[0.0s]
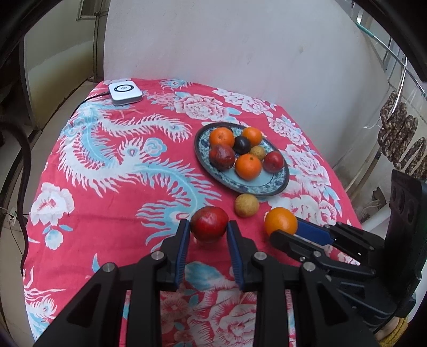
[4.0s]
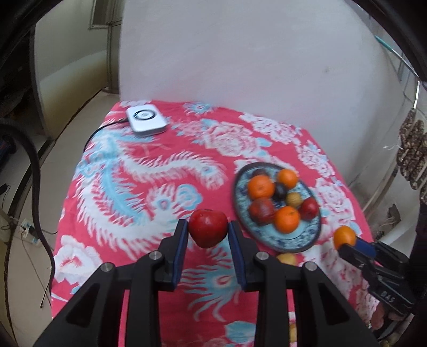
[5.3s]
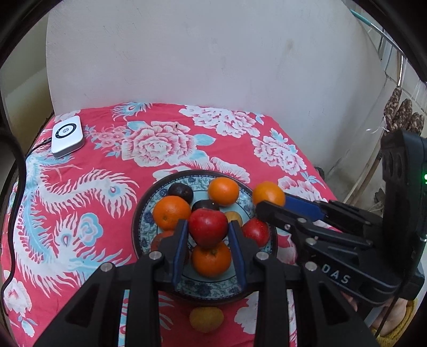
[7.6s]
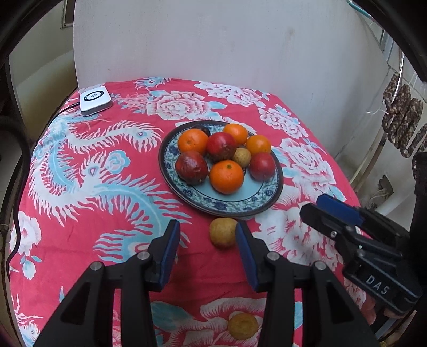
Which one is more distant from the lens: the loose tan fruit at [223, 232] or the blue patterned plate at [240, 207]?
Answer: The blue patterned plate is more distant.
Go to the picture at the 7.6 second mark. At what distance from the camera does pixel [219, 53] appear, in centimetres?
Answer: It's roughly 29.5 cm from the lens.
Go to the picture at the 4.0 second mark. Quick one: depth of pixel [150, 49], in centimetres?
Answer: 23.6 cm, roughly.
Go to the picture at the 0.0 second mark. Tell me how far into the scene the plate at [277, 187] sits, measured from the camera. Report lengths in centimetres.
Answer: I'd say 20.6 cm.
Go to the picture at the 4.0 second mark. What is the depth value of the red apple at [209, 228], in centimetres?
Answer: Maybe 10.7 cm.
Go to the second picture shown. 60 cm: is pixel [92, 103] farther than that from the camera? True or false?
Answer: true
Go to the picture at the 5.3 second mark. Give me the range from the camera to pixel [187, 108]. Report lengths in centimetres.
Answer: 32.0 cm.
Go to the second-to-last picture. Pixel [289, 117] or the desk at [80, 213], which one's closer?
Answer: That's the desk at [80, 213].
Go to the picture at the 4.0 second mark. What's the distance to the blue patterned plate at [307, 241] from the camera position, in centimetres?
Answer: Depth: 17.3 cm.
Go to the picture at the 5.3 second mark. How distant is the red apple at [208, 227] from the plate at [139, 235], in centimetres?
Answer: About 6.9 cm, straight-line.
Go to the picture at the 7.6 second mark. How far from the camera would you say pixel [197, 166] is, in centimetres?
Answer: Depth: 14.7 cm.
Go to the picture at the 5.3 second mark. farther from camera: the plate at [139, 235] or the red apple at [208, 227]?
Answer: I think the plate.
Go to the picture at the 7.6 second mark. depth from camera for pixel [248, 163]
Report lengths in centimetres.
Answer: The depth is 18.1 cm.
